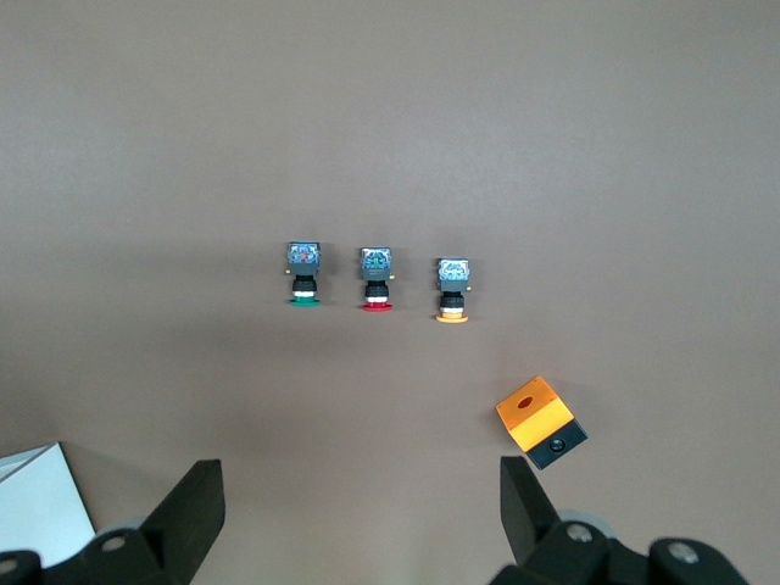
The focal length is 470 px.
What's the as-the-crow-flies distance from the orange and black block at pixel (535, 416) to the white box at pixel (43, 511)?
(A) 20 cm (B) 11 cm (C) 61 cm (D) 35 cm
C
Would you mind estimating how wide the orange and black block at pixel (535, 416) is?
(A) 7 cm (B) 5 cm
A
